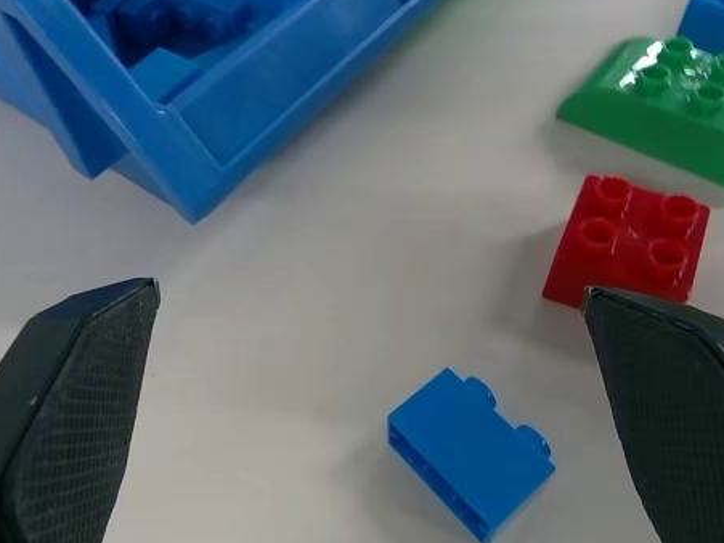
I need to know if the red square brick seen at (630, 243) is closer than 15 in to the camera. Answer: yes
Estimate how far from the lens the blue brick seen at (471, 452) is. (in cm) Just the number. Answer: 13.3
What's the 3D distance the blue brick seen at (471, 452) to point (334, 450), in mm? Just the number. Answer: 33
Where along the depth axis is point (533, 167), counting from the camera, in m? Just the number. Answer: 0.198
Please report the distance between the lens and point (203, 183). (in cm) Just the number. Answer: 16.9
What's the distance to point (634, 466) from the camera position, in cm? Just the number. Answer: 8.9
